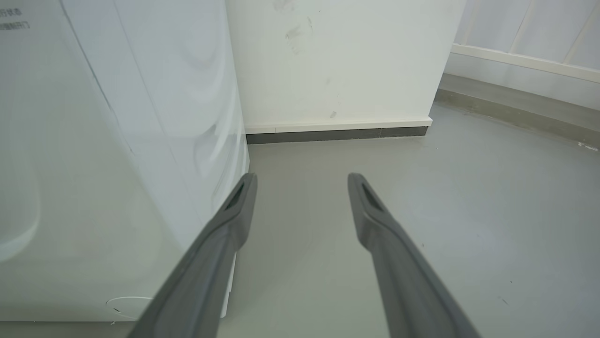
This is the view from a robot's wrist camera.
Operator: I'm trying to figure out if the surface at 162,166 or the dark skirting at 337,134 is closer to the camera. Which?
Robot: the surface at 162,166
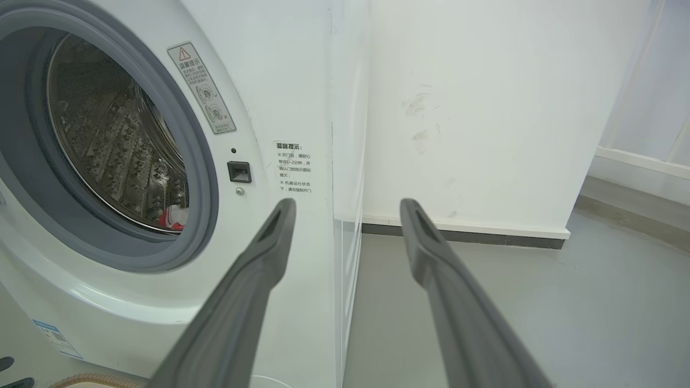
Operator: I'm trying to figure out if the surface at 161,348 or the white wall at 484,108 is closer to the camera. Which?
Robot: the surface at 161,348
